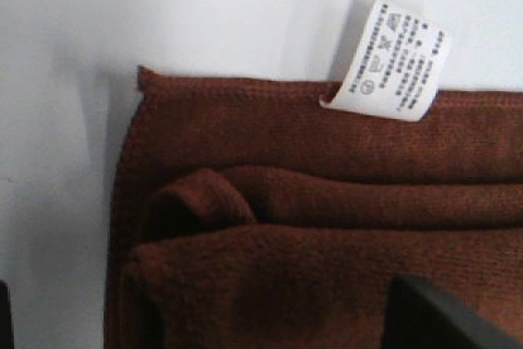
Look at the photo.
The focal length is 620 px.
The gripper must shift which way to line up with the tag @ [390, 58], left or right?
Right, no doubt.

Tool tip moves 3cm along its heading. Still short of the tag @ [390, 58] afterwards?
Yes.

